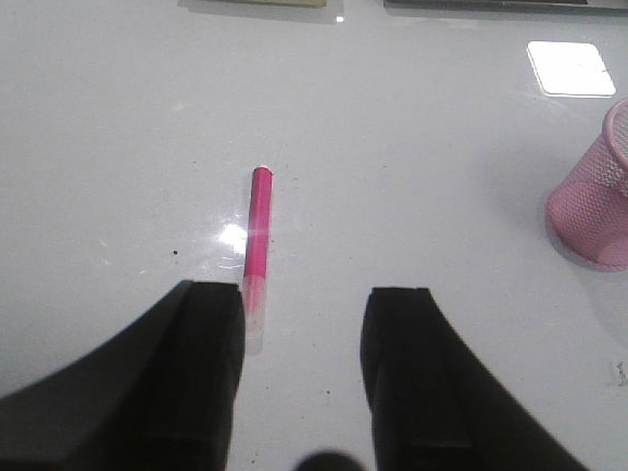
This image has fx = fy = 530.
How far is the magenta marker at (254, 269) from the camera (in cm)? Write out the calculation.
True span ≈ 13.9 cm
Opposite edges: (250, 352), (261, 166)
Apparent span = √((261 − 250)² + (352 − 166)²) = 186 px
Distance = focal length × true span ÷ apparent span = 530 × 13.9 ÷ 186 = 39.6 cm
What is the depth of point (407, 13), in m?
0.56
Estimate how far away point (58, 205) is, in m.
0.39
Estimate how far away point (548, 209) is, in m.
0.42
